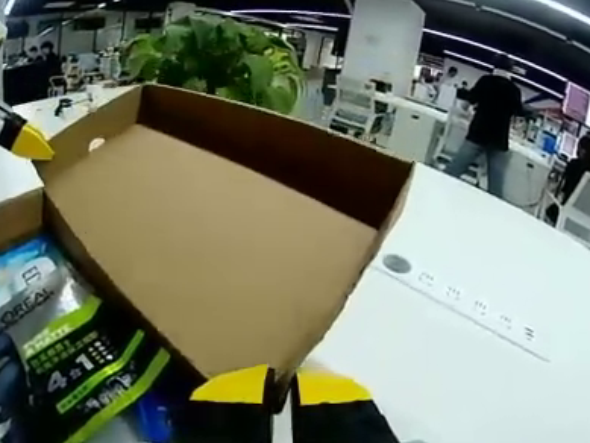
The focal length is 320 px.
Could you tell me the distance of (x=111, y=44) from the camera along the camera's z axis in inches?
191.57

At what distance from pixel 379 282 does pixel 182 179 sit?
0.253 metres

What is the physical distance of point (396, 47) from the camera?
4685mm

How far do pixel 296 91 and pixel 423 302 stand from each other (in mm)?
459

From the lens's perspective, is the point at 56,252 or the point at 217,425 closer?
the point at 217,425

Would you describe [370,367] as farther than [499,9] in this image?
No

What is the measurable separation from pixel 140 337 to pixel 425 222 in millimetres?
503

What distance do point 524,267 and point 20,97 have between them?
3.172 metres

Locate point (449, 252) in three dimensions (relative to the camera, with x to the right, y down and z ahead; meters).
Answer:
(0.244, 0.048, 0.461)

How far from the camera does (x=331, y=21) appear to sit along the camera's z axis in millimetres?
5288

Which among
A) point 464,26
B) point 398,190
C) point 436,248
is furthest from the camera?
point 464,26

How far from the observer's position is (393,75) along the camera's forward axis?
4.888 m

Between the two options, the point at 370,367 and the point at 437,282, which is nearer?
the point at 370,367

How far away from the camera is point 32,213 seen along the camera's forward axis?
244mm

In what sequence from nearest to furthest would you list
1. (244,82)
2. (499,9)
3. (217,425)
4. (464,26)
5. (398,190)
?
(217,425) < (398,190) < (244,82) < (499,9) < (464,26)

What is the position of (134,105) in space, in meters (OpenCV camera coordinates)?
(-0.174, -0.128, 0.301)

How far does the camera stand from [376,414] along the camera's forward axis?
0.075 metres

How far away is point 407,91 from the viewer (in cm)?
494.1

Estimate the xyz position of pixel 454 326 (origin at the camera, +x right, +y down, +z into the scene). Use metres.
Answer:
(0.181, 0.117, 0.315)

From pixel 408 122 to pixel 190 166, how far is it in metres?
2.925

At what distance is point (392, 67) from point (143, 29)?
4.975 meters

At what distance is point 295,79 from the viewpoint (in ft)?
1.953

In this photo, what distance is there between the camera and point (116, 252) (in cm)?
19.2
